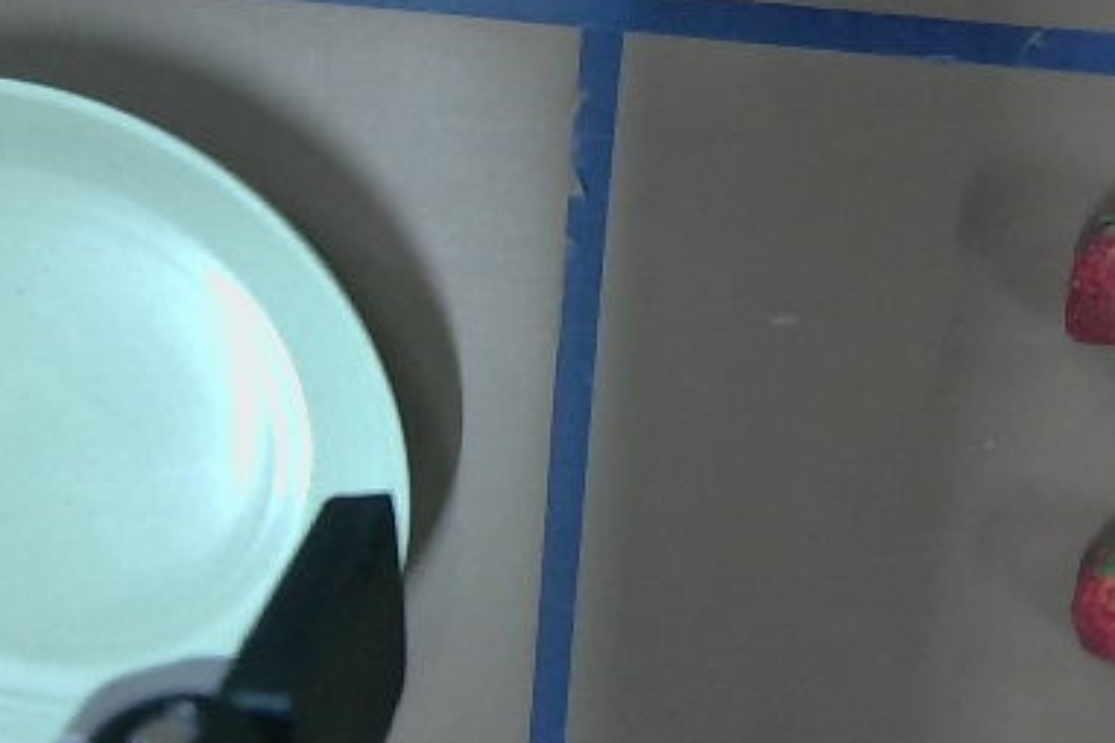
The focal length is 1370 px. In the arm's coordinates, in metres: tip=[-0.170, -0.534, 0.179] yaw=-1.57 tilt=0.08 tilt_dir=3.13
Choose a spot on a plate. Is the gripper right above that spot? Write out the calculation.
Plate: pixel (62, 390)
Spot straight below the gripper: (771, 154)
Gap right in the image ~ -0.176 m
Gap up in the image ~ -0.058 m
Image right, in the arm's axes = (cos(yaw), sin(yaw)) = (cos(-1.57), sin(-1.57)) = (0.001, -1.000)
Image up, in the arm's axes = (-sin(yaw), cos(yaw)) = (1.000, 0.001)
Move = gap right * image right + gap up * image up = -0.176 * (0.001, -1.000) + (-0.058) * (1.000, 0.001) = (-0.058, 0.176) m
Target = tip + move = (-0.170, -0.534) + (-0.058, 0.176) = (-0.228, -0.358) m
Distance to move = sqrt((-0.058)**2 + 0.176**2) = 0.185 m
Lined up (within 0.02 m)? 0.185 >= 0.02, so no
